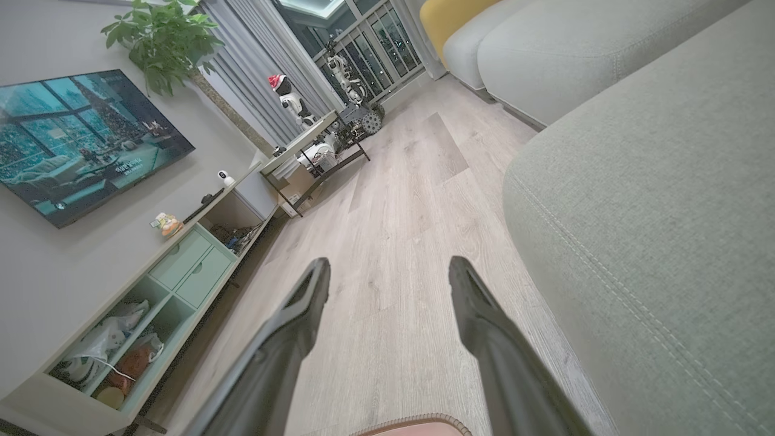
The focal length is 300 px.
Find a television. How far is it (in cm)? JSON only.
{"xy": [85, 139], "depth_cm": 174.3}
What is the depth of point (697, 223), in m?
0.22
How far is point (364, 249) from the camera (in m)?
1.32
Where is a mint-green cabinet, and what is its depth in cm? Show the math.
Location: (181, 269)
Edges: (160, 282), (202, 235)
Span in pixels = √((202 − 160)² + (282 − 235)²) = 63 px
Actual span ≈ 33.5 cm
Depth = focal length × actual span ÷ span in pixels = 300 × 33.5 ÷ 63 = 159.5 cm
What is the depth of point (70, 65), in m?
2.01
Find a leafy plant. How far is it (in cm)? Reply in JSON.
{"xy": [161, 36], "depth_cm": 261.9}
